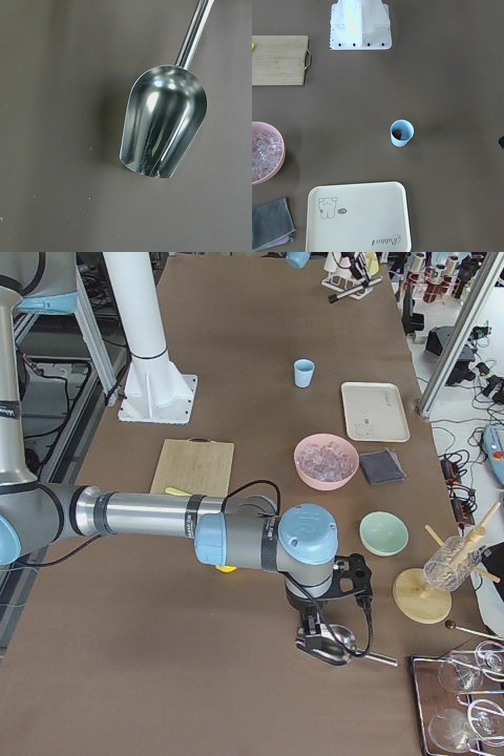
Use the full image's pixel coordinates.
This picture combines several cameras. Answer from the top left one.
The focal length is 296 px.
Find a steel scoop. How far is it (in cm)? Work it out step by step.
Position in the image: (163, 121)
Edge pixels: (140, 76), (205, 92)
Span in pixels = sqrt((205 - 140)^2 + (92 - 76)^2) = 67 px
Real span ≈ 8.2 cm
Depth = focal length * real span / span in pixels = 296 * 8.2 / 67 = 36.2 cm
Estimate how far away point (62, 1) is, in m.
0.41
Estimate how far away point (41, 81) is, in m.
0.40
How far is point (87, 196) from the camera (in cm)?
38.4
